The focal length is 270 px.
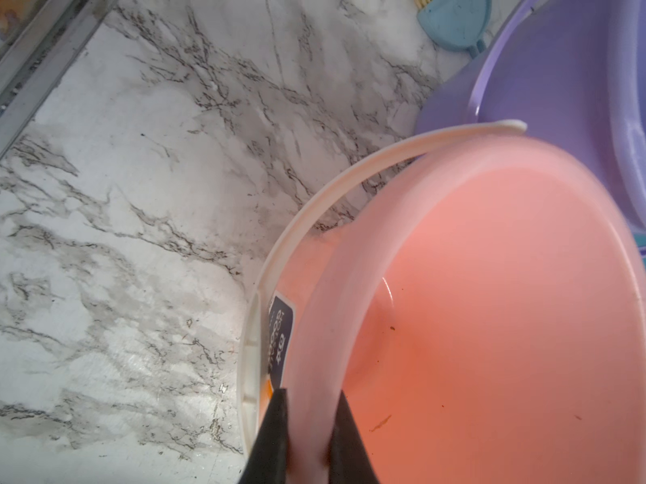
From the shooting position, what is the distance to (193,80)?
0.219m

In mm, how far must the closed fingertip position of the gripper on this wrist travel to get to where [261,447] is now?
27

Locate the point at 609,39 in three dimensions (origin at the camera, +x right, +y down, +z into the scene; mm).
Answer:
(140, -94, 148)

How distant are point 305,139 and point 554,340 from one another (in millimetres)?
228

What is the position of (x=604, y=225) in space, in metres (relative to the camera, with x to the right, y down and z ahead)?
(0.122, -0.007, 0.129)

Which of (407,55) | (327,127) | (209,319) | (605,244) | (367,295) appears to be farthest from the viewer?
(407,55)

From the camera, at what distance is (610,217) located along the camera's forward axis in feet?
0.421

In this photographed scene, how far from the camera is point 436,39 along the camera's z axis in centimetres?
32.2

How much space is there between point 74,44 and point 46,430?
10.53 inches

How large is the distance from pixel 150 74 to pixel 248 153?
91mm

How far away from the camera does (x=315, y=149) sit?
26.7 cm

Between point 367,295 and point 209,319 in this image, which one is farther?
point 209,319

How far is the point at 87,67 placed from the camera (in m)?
0.189

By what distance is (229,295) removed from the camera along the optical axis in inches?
9.28

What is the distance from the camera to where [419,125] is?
30.1 centimetres

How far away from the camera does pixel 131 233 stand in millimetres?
203

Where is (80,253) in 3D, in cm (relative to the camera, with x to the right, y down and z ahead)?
(-18.2, 0.8, 18.9)

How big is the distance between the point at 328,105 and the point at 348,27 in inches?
3.06

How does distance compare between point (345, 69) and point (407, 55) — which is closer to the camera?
point (345, 69)

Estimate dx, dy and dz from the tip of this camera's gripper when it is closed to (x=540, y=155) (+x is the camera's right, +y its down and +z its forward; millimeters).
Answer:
(85, -81, 11)

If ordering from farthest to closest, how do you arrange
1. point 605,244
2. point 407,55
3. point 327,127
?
point 407,55 > point 327,127 > point 605,244

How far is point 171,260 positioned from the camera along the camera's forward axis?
0.215 meters

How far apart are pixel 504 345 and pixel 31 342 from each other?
321mm

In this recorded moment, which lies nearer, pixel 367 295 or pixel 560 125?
pixel 367 295

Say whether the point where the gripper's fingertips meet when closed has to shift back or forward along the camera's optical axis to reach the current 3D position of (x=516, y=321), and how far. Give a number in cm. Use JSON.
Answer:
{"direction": "forward", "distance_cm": 7.6}

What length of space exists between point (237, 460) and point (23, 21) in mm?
364

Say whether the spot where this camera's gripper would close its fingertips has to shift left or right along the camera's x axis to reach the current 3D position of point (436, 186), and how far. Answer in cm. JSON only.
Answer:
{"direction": "right", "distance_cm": 4.1}
